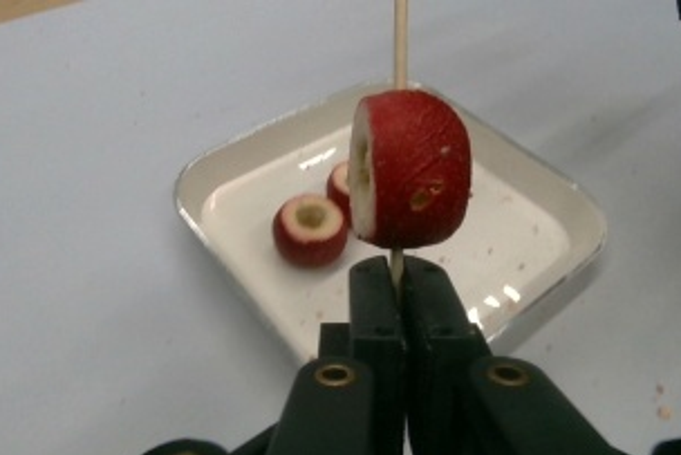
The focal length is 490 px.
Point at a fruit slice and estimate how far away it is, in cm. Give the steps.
Location: (411, 146)
Opposite edges: (409, 90), (409, 247)
Size in the image = 247 − 90 = 157 px
True size ≈ 2.5 cm
Distance = focal length × true size / size in the image = 490 × 2.5 / 157 = 7.8 cm
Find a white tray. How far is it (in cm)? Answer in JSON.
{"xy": [529, 236], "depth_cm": 22.2}
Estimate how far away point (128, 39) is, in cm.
32.3
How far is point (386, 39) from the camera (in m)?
0.33
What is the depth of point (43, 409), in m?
0.17
